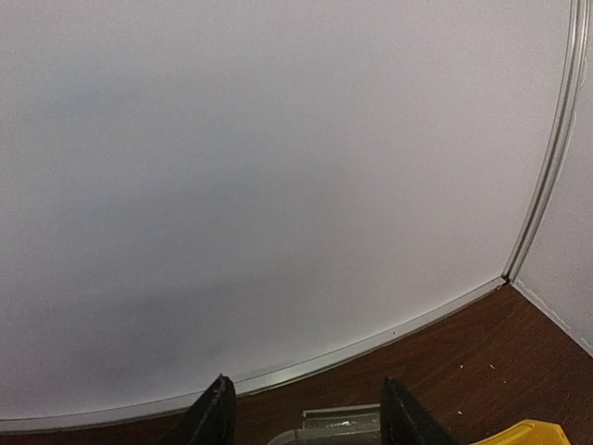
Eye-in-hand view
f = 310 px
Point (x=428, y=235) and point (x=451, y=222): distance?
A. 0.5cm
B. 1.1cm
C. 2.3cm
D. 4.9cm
D
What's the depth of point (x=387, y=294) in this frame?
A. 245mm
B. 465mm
B
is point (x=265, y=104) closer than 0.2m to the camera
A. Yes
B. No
B
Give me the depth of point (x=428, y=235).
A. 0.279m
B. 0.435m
B
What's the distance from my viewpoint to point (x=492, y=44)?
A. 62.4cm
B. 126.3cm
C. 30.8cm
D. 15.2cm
C
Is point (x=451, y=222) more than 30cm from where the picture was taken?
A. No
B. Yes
B
